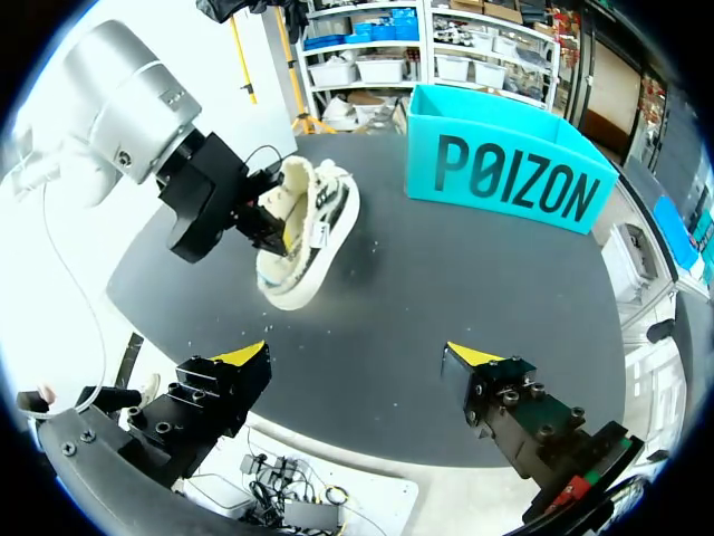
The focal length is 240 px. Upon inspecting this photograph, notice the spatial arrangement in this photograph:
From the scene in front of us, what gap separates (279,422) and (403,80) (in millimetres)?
2363

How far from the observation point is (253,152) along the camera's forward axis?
49.8 centimetres

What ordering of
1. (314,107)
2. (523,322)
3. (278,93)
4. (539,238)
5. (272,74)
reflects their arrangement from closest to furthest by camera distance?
(523,322) < (539,238) < (272,74) < (278,93) < (314,107)

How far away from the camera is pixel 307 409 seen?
218 mm

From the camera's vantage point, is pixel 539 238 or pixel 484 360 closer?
pixel 484 360

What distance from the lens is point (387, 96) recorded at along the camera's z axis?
1.930 metres

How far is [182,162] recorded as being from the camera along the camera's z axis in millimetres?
143

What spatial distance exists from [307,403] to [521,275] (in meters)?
0.329

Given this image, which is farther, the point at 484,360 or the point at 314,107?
the point at 314,107

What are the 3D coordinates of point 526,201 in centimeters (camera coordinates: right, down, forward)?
(28.9, -10.7, 31.6)

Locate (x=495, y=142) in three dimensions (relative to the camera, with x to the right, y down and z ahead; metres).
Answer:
(0.200, -0.176, 0.262)

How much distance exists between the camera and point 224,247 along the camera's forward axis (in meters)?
0.384

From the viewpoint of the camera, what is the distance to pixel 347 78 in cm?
167.6

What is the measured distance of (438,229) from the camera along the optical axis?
1.141 ft

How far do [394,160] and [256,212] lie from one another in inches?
14.26

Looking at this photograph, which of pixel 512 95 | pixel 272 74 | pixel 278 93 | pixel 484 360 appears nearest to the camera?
pixel 484 360

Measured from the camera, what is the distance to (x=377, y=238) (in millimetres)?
351

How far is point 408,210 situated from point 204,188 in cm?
30.9

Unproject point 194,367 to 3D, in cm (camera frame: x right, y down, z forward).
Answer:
(-6.0, 3.8, 6.6)

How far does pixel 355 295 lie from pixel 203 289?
255mm

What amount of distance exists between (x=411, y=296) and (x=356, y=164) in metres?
0.339

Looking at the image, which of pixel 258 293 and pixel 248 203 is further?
pixel 258 293

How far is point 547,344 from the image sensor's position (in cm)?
21.6
